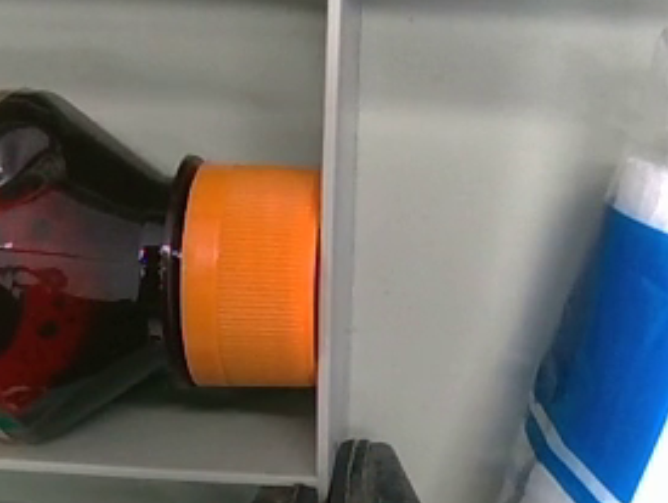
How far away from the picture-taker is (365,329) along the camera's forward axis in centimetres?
14.7

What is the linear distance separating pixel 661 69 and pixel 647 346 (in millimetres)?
39

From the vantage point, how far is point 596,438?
12.4 cm

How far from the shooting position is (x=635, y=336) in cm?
12.1

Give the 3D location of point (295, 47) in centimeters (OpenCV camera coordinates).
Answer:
(-0.5, -2.9, 14.3)

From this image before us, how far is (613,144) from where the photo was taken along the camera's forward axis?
13.9cm

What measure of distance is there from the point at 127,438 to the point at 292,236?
1.47 inches

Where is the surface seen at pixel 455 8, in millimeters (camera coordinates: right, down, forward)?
(17, -34, 138)

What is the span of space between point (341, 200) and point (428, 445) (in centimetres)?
4.6

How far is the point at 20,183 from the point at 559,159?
2.93 inches

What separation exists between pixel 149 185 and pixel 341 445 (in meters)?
0.047

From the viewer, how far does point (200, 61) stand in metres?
0.145

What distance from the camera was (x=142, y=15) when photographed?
0.143 metres

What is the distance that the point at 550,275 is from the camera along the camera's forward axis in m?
0.142

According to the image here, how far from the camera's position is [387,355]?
5.79 inches

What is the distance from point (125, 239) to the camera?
0.115 m

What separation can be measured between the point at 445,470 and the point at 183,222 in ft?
0.204

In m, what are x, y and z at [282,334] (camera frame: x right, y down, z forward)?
(-0.006, 0.010, 0.114)
